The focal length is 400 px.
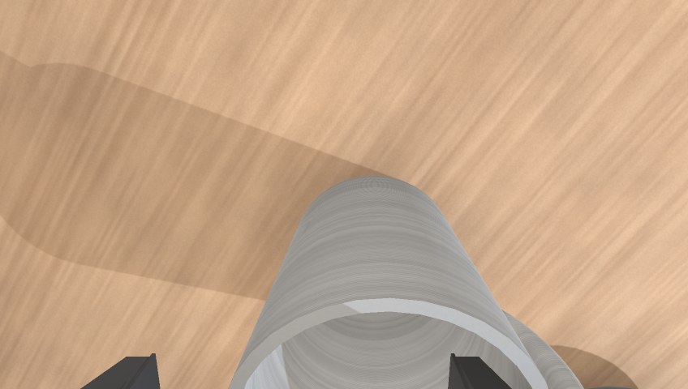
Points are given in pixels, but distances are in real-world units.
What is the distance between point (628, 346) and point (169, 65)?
25.2 centimetres

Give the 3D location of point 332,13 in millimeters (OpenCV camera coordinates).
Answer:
(-5, -73, 160)

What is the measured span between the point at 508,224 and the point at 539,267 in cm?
2.8

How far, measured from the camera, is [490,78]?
16.4cm

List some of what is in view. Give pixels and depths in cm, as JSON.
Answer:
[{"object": "mug", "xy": [384, 270], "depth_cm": 8.9}]

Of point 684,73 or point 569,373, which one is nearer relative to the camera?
point 569,373

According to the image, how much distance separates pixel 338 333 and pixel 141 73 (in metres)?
0.14

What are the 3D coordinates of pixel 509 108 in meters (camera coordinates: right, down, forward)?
(0.070, -0.036, 0.167)

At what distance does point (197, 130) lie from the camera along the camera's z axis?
17.5cm

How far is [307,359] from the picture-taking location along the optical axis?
149 millimetres

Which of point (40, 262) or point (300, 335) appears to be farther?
point (40, 262)

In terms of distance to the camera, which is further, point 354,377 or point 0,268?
point 0,268

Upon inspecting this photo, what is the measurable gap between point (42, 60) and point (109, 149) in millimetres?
44

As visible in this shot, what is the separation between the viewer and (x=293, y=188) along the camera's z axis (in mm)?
181

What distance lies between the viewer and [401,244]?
0.10 m

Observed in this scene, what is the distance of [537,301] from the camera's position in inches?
7.53

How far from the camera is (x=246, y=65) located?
0.17m

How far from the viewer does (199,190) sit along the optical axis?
18.3 centimetres
